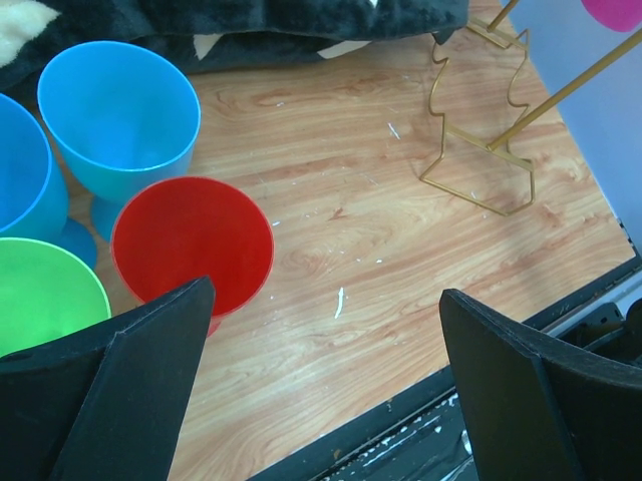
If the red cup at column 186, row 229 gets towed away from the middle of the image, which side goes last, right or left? right
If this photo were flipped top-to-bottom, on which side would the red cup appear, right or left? left
